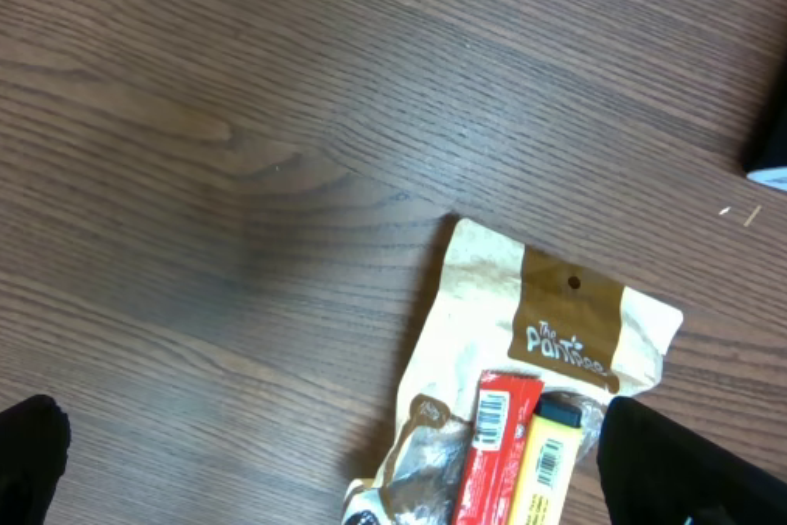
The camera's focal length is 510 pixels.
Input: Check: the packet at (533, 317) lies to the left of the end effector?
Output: No.
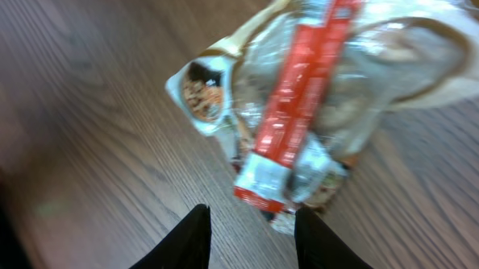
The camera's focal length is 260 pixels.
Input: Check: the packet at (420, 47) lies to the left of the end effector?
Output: No.
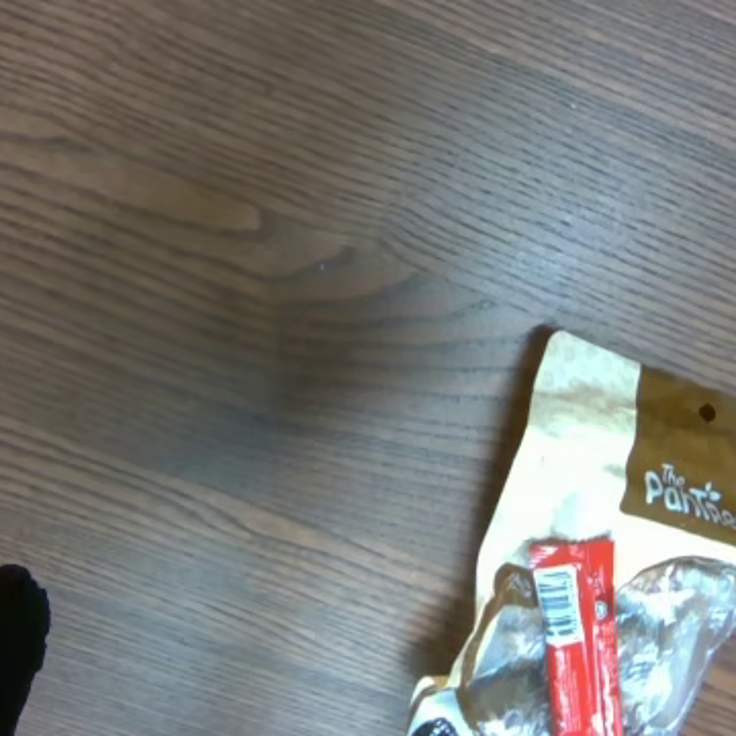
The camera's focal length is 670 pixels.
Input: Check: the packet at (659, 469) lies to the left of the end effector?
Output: No.
